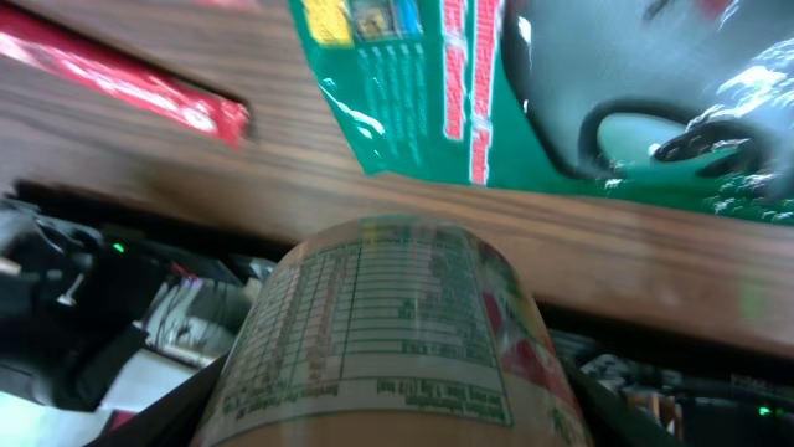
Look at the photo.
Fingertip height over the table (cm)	10.4
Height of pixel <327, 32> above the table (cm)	1.7
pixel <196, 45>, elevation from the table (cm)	0.0
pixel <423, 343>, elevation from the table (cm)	10.4
